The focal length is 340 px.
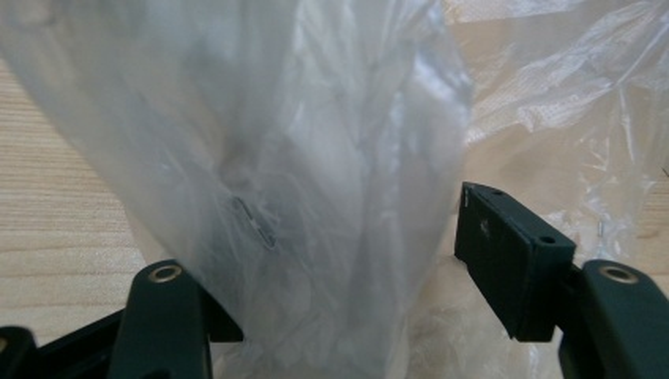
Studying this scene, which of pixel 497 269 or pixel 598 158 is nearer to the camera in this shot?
pixel 497 269

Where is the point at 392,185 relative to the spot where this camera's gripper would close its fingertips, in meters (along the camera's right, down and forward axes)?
(0.010, -0.009, 0.003)

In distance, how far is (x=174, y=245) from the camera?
0.093 m

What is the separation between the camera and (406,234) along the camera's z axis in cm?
10.7

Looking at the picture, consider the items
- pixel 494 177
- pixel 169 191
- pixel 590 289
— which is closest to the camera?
pixel 590 289

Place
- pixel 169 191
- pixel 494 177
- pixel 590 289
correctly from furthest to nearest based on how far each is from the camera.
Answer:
pixel 494 177, pixel 169 191, pixel 590 289

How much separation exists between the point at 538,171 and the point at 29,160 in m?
0.194

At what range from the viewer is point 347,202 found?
0.105 meters

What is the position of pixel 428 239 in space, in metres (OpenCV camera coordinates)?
(0.030, 0.016, 0.110)

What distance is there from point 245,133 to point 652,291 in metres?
0.110

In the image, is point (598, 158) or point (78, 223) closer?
point (78, 223)

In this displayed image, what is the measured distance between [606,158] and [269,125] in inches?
5.76

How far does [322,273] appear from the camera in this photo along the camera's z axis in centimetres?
9.5

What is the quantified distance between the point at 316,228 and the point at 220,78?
74mm

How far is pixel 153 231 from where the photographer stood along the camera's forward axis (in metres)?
0.094

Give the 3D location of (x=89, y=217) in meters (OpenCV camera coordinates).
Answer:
(-0.082, 0.009, 0.113)

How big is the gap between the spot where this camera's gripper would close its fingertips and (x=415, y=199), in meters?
0.019

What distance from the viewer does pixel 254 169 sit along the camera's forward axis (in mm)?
108

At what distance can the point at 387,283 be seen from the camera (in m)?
0.097

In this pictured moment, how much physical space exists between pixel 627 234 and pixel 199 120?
0.518 feet

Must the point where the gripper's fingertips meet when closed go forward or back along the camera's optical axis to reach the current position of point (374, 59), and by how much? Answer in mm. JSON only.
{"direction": "forward", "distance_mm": 37}

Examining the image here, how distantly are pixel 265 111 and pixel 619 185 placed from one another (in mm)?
146

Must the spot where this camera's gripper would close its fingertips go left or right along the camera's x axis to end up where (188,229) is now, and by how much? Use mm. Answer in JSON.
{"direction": "left", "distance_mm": 50}

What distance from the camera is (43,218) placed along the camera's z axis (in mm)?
110

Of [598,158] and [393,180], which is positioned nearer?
[393,180]

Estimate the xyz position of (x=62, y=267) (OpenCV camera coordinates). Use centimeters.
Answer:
(-8.2, 2.3, 10.2)

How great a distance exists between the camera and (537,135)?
0.150 m
